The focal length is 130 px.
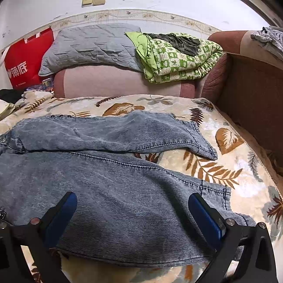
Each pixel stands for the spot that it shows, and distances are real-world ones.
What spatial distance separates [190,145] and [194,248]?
20.1cm

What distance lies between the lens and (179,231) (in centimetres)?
14.7

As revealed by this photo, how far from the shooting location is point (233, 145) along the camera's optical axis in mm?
330

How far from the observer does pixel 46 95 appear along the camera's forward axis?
57.3 centimetres

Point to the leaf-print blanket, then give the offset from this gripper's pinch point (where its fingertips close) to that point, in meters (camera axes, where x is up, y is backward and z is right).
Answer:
(238,174), offset (-0.023, -0.120, 0.234)

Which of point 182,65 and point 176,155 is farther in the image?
point 182,65

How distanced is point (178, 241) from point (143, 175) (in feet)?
0.41

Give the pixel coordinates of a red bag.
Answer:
(24, 61)

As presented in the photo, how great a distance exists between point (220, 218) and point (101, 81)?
0.70 metres

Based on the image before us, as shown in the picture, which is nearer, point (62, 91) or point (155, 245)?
point (155, 245)

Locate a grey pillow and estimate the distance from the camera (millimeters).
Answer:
(89,48), 517 millimeters

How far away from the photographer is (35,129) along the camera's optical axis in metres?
0.26

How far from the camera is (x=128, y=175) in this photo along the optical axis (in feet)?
0.74

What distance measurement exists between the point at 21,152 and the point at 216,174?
0.46 m

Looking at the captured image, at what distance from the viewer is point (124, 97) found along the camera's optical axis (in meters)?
0.59

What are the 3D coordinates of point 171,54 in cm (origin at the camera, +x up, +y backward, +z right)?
(39.8, -51.0, 14.4)

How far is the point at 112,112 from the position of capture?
44.1 cm

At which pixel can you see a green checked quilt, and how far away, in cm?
(179, 59), 51.5 cm

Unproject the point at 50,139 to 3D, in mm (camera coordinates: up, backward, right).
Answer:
(9, -244, -197)

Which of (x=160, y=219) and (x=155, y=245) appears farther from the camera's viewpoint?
(x=160, y=219)

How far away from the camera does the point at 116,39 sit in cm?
53.5
